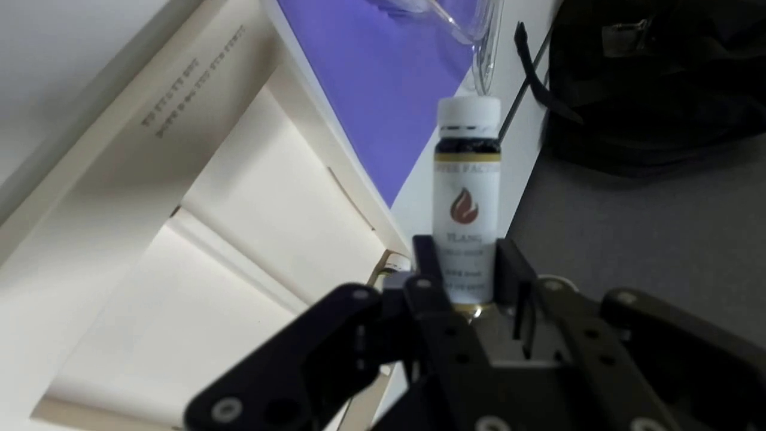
(1) Estimate the physical length of the white cap from the picture. Answer in meters.
Solution: 0.022
(2) Checking: how far is the labelled bottle from my camera right now (meters)?
Solution: 0.154
(3) Distance of the divider from the lens (meters)?
Solution: 0.240
(4) Estimate the real-world distance between the white cap seen at (469, 117) and the divider seen at (239, 261). Answer in meters.
Solution: 0.152
(5) What's the grasp width for the white cap (meters)?
Solution: 0.014
